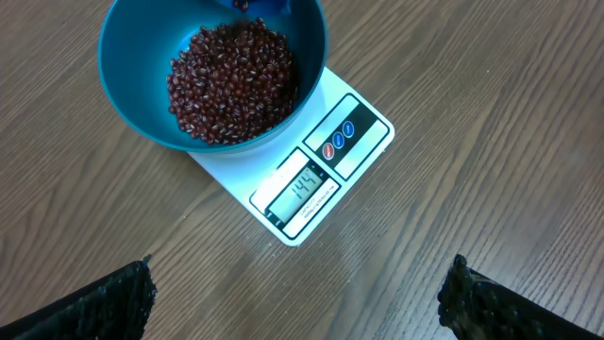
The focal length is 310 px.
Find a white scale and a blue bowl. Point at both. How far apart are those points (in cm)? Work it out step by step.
White scale: at (288, 178), depth: about 28.2 cm
Blue bowl: at (149, 27), depth: about 25.6 cm
Difference across the image: about 17.2 cm
Depth difference = 28.2 - 25.6 = 2.6 cm
Distance = sqrt(difference across the image^2 + depth difference^2) = sqrt(17.2^2 + 2.6^2) = 17.4 cm
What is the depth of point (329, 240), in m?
0.289
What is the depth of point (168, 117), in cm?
26.5
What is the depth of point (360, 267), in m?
0.283
